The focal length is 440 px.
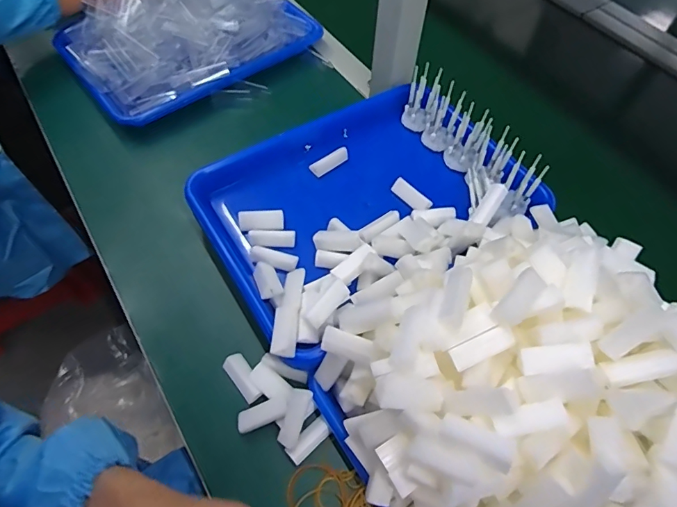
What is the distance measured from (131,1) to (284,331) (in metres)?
0.526

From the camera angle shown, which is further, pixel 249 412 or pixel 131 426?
pixel 131 426

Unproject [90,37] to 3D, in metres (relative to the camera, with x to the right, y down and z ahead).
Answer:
(-0.345, -0.301, 0.612)

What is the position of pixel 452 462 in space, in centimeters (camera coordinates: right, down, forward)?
(7.2, 13.2, 27.7)

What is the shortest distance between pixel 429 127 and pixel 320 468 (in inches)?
15.63

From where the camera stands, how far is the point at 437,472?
0.281m

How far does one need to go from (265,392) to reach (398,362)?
0.490 ft

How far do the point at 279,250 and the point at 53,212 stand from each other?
67.0 centimetres

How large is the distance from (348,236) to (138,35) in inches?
16.81

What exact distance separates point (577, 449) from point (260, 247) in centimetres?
30.9

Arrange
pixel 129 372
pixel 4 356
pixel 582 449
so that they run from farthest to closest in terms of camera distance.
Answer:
pixel 4 356 → pixel 129 372 → pixel 582 449

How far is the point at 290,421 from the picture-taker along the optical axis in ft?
1.207

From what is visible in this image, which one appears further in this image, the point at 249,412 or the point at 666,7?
the point at 666,7

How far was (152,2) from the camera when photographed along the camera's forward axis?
602 millimetres

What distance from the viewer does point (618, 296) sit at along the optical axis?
0.308 meters

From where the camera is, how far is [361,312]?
35.0 centimetres

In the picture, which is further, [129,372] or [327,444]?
[129,372]

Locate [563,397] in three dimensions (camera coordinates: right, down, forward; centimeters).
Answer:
(14.7, 9.4, 28.6)

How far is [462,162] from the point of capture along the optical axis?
20.08 inches

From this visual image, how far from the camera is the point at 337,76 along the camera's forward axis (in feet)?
2.164

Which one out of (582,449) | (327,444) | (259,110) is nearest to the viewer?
(582,449)

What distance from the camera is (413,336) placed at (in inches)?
12.00

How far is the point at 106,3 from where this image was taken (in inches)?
23.34
